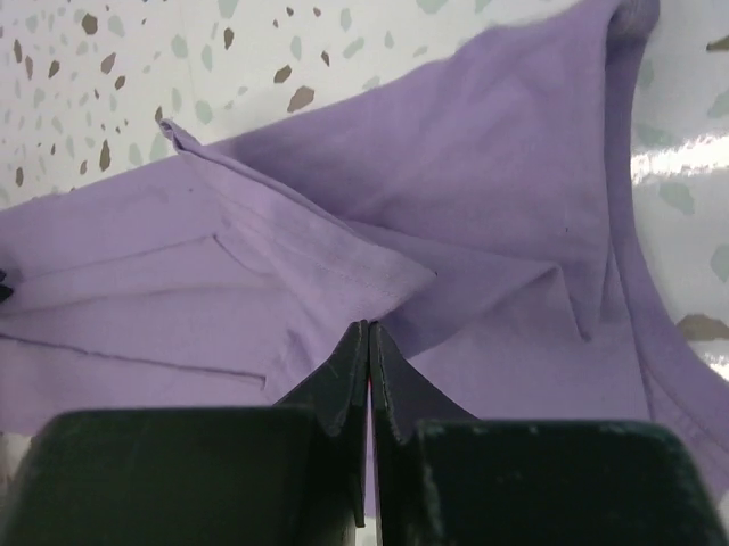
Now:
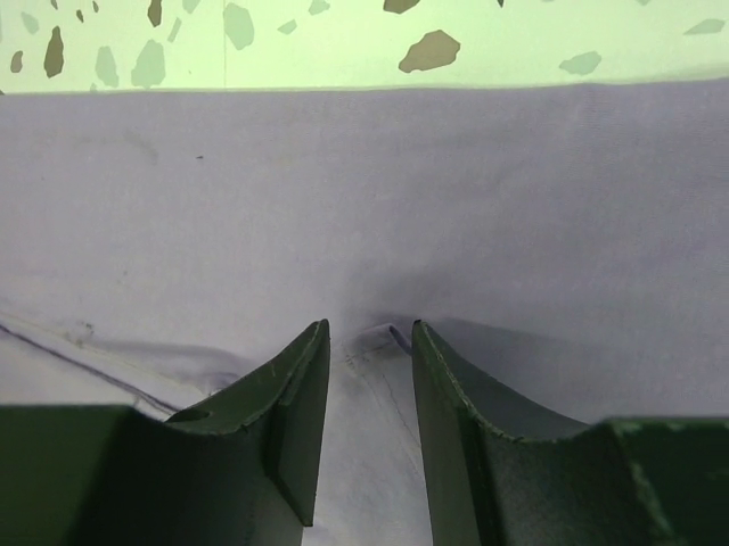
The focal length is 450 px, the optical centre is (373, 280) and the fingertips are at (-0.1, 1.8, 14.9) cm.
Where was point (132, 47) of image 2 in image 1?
[148, 139]
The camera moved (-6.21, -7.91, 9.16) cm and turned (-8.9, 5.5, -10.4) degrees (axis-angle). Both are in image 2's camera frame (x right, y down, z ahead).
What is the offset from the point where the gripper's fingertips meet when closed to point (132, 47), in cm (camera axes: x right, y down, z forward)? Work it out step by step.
Same point in image 1: (148, 139)
Lens distortion: small
Without the rotation = (148, 139) rotated by (8.9, -5.5, 10.4) degrees = (112, -2)
Parallax in y = -2 - 47 = -49 px
Pixels from centre = -2 - 280 = -282 px
Depth = (focal length * move down - pixels from centre * move ahead) / parallax = (450 * (-7.91) - (-282) * 9.16) / (-49) = (-3559.5 - (-2583.12)) / (-49) = -976.38 / (-49) = 19.9 cm
Right of the camera ≈ -10.8 cm
Down from the camera ≈ -10.4 cm
Offset = (right, down, depth) - fingertips = (-10.8, -10.4, 19.9) - (-0.1, 1.8, 14.9) = (-10.7, -12.2, 5.0) cm
Would the fingertips close on that exact spot? no
